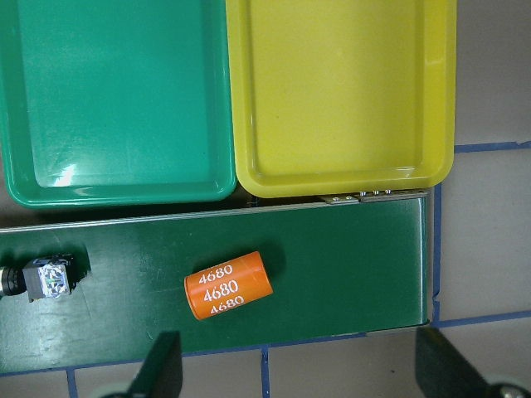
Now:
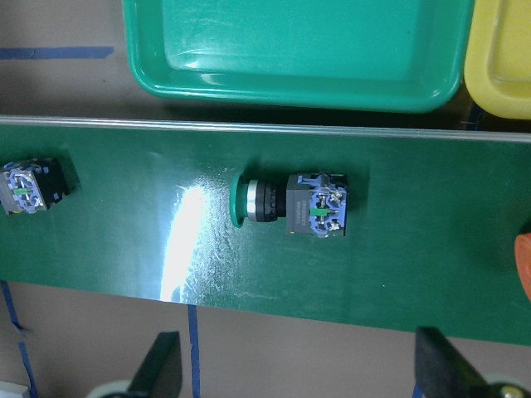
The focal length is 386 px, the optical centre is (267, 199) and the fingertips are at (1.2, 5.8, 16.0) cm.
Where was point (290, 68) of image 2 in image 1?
[131, 180]
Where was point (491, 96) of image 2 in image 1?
[254, 186]
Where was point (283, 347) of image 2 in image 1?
out of view
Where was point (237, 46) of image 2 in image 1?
[91, 168]
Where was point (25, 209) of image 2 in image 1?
out of view
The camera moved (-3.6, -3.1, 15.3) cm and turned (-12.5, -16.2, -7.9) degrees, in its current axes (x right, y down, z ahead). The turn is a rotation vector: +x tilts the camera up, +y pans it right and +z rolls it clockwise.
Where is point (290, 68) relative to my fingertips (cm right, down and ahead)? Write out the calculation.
Same point in image 1: (131, 180)
Lens distortion: small
Without the rotation = (131, 180) rotated by (12.5, 16.2, 7.9) degrees = (252, 85)
Shift in x = 252 - 290 = -38 px
Pixels from centre = 252 - 267 = -15 px
Depth = (focal length · move right - pixels from centre · move ahead) / shift = (386 · (-3.6) - (-15) · 15.3) / (-38) = (-1389.6 - (-229.5)) / (-38) = -1160.1 / (-38) = 30.5 cm
Right of the camera = (x - centre x) · depth / focal length = (290 - 267) · 30.5 / 386 = 1.8 cm
Down from the camera = (y - centre y) · depth / focal length = (68 - 199) · 30.5 / 386 = -10.4 cm
Offset = (right, down, depth) - fingertips = (1.8, -10.4, 30.5) - (1.2, 5.8, 16.0) = (0.6, -16.2, 14.5) cm
Between the fingers? no
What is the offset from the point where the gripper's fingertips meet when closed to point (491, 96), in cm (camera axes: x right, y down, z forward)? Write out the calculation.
Same point in image 1: (254, 186)
Lens distortion: small
Without the rotation = (254, 186) rotated by (12.5, 16.2, 7.9) degrees = (375, 104)
Shift in x = 375 - 491 = -116 px
Pixels from centre = 375 - 267 = 108 px
Depth = (focal length · move right - pixels from centre · move ahead) / shift = (386 · (-3.6) - 108 · 15.3) / (-116) = (-1389.6 - 1652.4) / (-116) = -3042 / (-116) = 26.2 cm
Right of the camera = (x - centre x) · depth / focal length = (491 - 267) · 26.2 / 386 = 15.2 cm
Down from the camera = (y - centre y) · depth / focal length = (96 - 199) · 26.2 / 386 = -7.0 cm
Offset = (right, down, depth) - fingertips = (15.2, -7.0, 26.2) - (1.2, 5.8, 16.0) = (14.0, -12.8, 10.2) cm
Between the fingers? no
